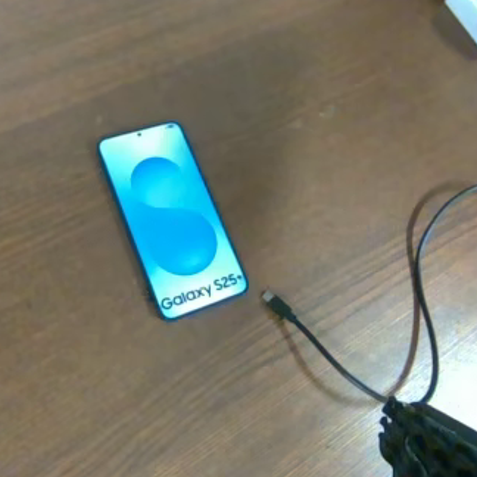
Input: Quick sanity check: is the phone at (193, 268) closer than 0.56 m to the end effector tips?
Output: yep
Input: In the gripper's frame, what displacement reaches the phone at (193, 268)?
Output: right by 0.012 m, then down by 0.101 m, then forward by 0.260 m
